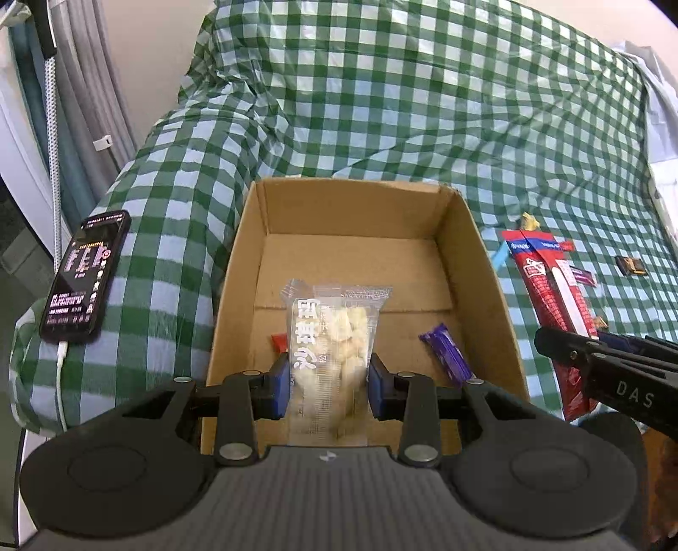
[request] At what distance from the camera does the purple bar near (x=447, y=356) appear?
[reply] 33.4 cm.
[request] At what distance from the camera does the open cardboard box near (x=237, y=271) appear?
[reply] 32.9 cm.
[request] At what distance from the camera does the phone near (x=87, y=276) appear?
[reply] 23.8 cm.
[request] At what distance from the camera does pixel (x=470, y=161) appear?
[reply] 56.6 cm.
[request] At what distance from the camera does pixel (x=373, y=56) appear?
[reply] 51.2 cm.
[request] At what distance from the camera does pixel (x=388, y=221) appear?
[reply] 45.0 cm.
